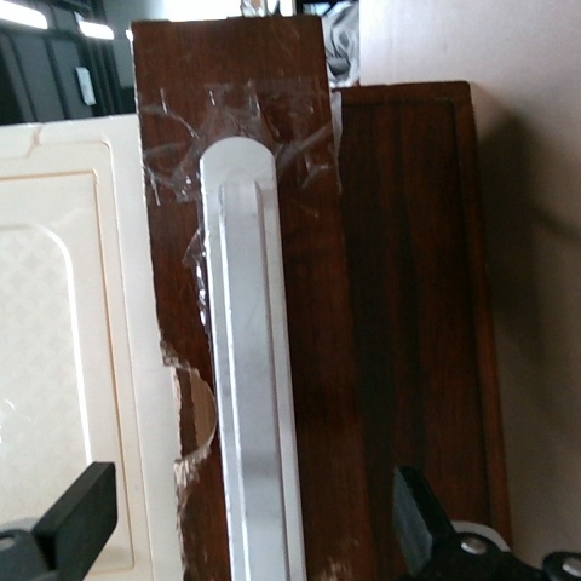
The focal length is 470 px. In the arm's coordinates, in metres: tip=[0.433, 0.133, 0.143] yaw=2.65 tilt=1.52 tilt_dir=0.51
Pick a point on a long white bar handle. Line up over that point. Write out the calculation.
Long white bar handle: pixel (248, 364)
Spot straight below the gripper: (250, 447)
Gap right in the image ≈ -0.025 m
Gap up in the image ≈ 0.017 m
Image right, in the arm's axes = (cos(yaw), sin(yaw)) = (cos(2.65), sin(2.65)) = (-0.882, 0.472)
Image up, in the arm's axes = (-sin(yaw), cos(yaw)) = (-0.472, -0.882)
Move = gap right * image right + gap up * image up = -0.025 * (-0.882, 0.472) + 0.017 * (-0.472, -0.882) = (0.014, -0.027) m
New position = tip + move = (0.433, 0.133) + (0.014, -0.027) = (0.447, 0.106) m
Length of the move = sqrt(0.014^2 + (-0.027)^2) = 0.030 m
Lined up before moving (within 0.02 m)? 0.030 >= 0.02, so no
